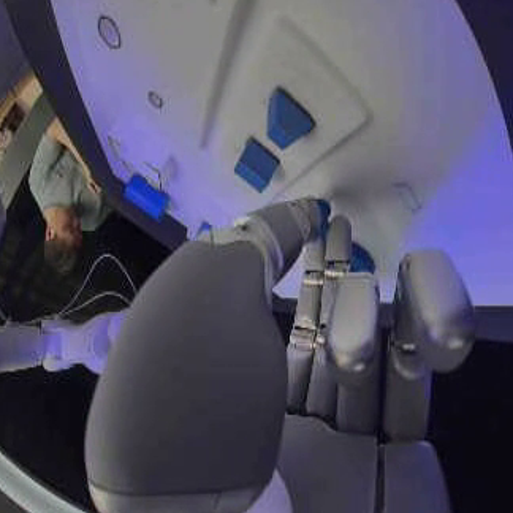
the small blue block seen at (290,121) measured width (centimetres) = 1.8
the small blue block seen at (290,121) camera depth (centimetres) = 8.4
